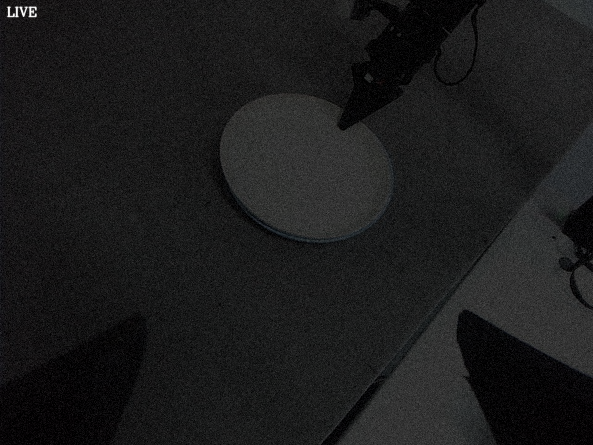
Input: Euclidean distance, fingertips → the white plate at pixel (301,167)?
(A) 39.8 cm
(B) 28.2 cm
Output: (A) 39.8 cm
